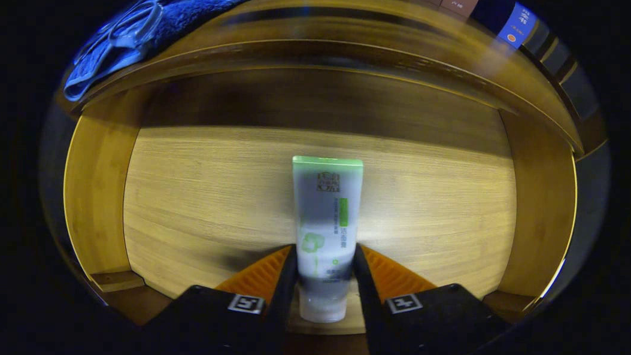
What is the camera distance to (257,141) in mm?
165

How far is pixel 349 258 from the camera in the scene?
0.397ft

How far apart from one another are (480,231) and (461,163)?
0.09 meters

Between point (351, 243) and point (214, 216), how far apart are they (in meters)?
0.12

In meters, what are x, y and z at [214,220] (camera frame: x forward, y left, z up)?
(0.151, 0.088, -0.042)

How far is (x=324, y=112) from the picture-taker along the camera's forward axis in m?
0.17

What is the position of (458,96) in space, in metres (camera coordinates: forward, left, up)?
(0.177, -0.179, 0.116)

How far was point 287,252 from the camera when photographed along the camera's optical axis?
13.0 cm

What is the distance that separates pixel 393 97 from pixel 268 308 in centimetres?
21.8

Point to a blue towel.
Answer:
(179, 8)

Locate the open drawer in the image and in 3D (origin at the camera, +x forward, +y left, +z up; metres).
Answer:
[191,200], at (0.154, 0.114, -0.025)

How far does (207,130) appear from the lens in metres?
0.17

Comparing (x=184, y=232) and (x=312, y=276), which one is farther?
(x=184, y=232)

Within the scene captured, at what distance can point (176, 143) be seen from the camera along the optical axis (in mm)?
166

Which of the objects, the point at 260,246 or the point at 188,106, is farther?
the point at 188,106

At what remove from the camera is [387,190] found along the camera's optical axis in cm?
15.5

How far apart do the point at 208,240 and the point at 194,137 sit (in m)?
0.11

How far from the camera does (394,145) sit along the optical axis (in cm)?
16.3

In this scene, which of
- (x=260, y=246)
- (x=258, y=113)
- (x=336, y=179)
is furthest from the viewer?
(x=258, y=113)
